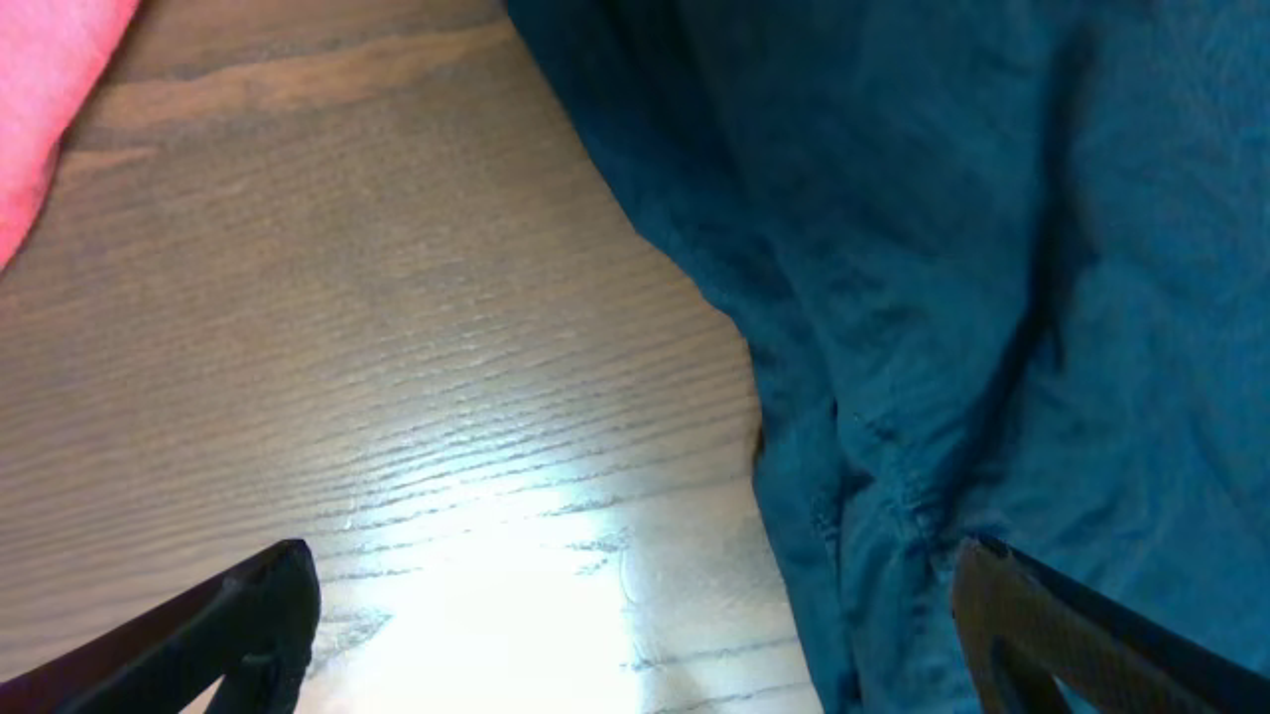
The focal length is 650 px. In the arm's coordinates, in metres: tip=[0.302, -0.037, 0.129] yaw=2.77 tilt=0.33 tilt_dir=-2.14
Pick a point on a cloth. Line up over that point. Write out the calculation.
Cloth: at (945, 185)
Going straight down, the gripper lands at: (604, 410)
Offset right in the picture ≈ 0.111 m
Offset up in the picture ≈ 0.080 m
Picture right, in the arm's axes = (cos(yaw), sin(yaw)) = (cos(2.77), sin(2.77)) = (-0.932, 0.363)
Picture up, in the arm's axes = (-sin(yaw), cos(yaw)) = (-0.363, -0.932)
Move = offset right * picture right + offset up * picture up = 0.111 * (-0.932, 0.363) + 0.080 * (-0.363, -0.932) = (-0.132, -0.034) m
Target = tip + move = (0.302, -0.037) + (-0.132, -0.034) = (0.170, -0.071) m
Distance to move = sqrt((-0.132)^2 + (-0.034)^2) = 0.136 m
Lined up before the move (within 0.02 m)? 0.136 >= 0.02, so no
